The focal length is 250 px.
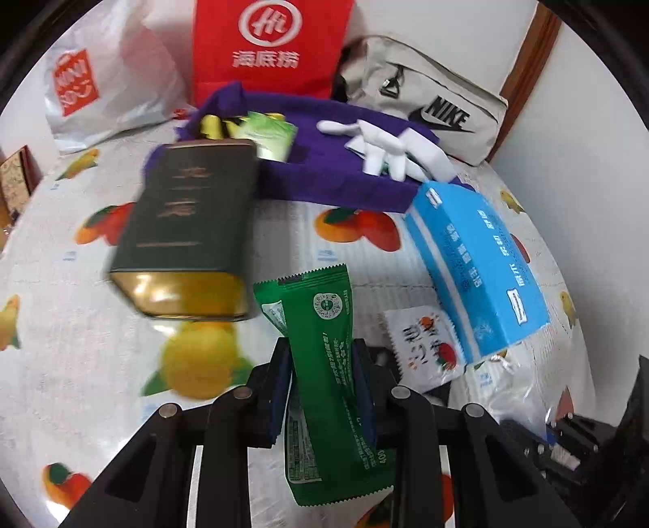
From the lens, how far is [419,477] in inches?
1.66

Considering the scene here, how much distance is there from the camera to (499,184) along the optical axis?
40.0 centimetres

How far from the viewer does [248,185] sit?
13.9 cm

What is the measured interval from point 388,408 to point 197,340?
4.88 inches

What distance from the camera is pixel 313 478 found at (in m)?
0.080

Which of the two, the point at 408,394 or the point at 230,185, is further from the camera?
the point at 230,185

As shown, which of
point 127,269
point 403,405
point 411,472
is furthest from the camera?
point 127,269

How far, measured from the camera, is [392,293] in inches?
7.62

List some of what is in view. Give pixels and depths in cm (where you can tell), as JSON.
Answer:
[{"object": "white plastic bag", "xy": [106, 77]}, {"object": "dark green tin", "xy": [187, 232], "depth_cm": 10.9}, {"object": "white strawberry sachet", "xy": [426, 345], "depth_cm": 16.7}, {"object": "green snack packet", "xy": [325, 358], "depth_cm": 10.7}, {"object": "purple cloth", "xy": [325, 179], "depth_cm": 20.3}, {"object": "red paper bag", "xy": [272, 45]}]

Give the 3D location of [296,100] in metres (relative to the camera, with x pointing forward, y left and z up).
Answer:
(0.296, 0.035, 0.268)

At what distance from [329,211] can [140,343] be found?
0.190 meters

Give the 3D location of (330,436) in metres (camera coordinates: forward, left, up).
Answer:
(0.090, -0.004, -0.065)

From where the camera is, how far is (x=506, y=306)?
0.138 m

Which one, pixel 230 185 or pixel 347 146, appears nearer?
pixel 230 185

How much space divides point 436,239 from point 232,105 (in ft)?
1.059

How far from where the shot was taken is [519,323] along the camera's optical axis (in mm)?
134

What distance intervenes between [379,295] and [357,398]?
0.108 meters

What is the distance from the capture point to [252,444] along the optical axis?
2.49 inches
